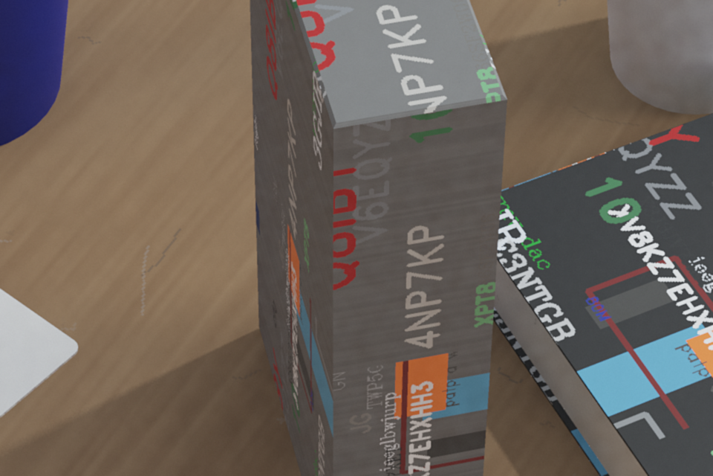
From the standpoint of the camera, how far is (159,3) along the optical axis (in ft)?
2.941

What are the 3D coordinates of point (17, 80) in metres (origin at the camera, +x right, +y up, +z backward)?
(-0.096, 0.045, -0.837)

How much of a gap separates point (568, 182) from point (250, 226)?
92 mm

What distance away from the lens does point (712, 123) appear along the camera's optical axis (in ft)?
2.715

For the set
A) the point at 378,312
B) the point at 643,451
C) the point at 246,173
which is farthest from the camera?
the point at 246,173

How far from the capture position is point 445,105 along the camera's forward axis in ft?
2.068

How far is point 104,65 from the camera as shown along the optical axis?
0.879 m

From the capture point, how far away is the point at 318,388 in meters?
0.715

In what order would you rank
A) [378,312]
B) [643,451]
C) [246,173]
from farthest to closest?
[246,173]
[643,451]
[378,312]

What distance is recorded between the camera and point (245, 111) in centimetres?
86.6

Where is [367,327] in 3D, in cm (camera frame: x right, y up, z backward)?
(0.2, -2.1, -67.8)

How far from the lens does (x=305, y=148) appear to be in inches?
26.37

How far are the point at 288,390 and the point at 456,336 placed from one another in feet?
0.310

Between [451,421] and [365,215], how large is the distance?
83 mm

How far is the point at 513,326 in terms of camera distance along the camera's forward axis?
0.806 m

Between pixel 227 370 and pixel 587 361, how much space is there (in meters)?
0.100

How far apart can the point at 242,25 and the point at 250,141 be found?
48 mm

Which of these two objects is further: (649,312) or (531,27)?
(531,27)

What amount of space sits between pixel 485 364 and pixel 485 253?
4.0 cm

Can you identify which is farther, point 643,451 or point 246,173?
point 246,173

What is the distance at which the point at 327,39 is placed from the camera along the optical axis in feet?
2.110

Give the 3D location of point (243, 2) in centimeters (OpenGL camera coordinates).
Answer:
(-3.5, 7.2, -89.7)

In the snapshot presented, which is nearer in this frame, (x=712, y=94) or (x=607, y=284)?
(x=607, y=284)
